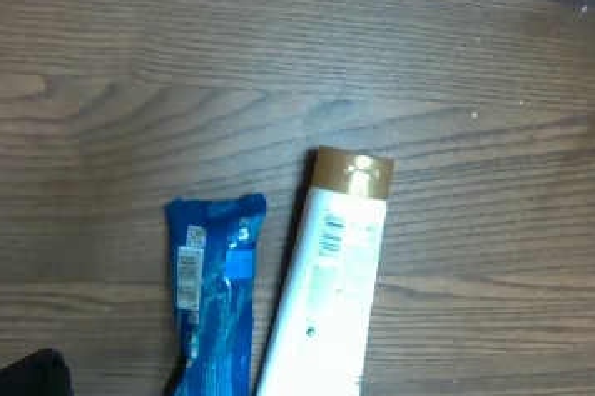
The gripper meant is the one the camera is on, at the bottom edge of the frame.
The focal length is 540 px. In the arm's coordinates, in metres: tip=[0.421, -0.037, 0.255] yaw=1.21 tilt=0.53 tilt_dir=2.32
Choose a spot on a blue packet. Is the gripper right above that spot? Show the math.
Blue packet: pixel (214, 228)
Going straight down, the gripper lands at: (248, 251)
Error right in the image ≈ -0.019 m
Error up in the image ≈ 0.013 m
Image right, in the arm's axes = (cos(yaw), sin(yaw)) = (cos(1.21), sin(1.21)) = (0.353, 0.936)
Image up, in the arm's axes = (-sin(yaw), cos(yaw)) = (-0.936, 0.353)
Move = error right × image right + error up × image up = -0.019 × (0.353, 0.936) + 0.013 × (-0.936, 0.353) = (-0.019, -0.013) m
New position = tip + move = (0.421, -0.037) + (-0.019, -0.013) = (0.402, -0.050) m
Distance to move = √((-0.019)² + (-0.013)²) = 0.023 m
Lined up (within 0.02 m)? 0.023 ≥ 0.02, so no
